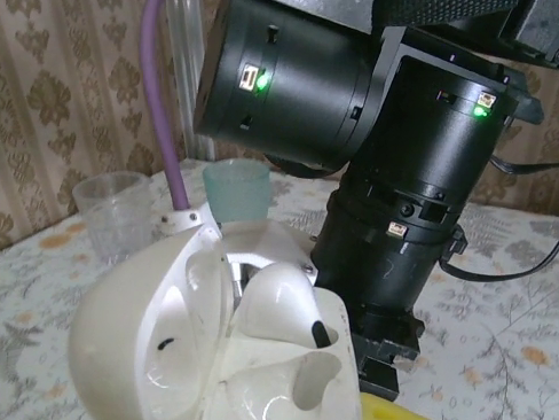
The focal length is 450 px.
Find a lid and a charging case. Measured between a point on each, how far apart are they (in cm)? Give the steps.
Lid: at (149, 326), depth ≈ 5.3 cm
Charging case: at (178, 370), depth ≈ 5.8 cm
Difference across the image ≈ 0.7 cm
Depth difference = 5.8 − 5.3 = 0.5 cm
Distance = √(difference across the image² + depth difference²) = √(0.7² + 0.5²) = 0.9 cm
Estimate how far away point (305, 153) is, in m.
0.17
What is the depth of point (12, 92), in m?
0.55
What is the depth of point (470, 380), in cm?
36.2
